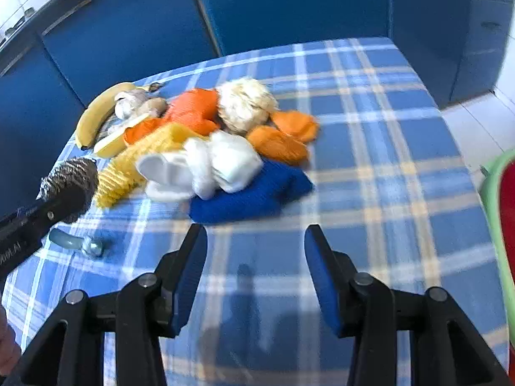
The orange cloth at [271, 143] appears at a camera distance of 20.5 centimeters.
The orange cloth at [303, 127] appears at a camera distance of 22.8 centimeters.
